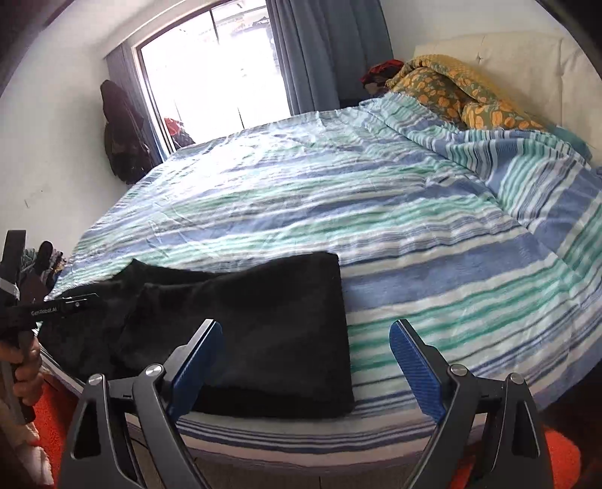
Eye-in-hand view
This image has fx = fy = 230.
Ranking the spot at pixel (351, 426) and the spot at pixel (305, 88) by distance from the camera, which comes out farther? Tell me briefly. The spot at pixel (305, 88) sits farther back.
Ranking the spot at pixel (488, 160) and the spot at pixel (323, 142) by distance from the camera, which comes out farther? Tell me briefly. The spot at pixel (323, 142) sits farther back.
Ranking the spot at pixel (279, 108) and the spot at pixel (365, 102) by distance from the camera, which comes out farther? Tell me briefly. The spot at pixel (279, 108) sits farther back.
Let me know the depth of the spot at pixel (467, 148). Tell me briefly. It's roughly 40 centimeters from the lens.
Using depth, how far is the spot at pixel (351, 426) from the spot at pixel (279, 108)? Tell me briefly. The distance is about 273 centimeters.
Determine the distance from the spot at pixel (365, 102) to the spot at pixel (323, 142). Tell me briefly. They're about 67 centimeters apart.
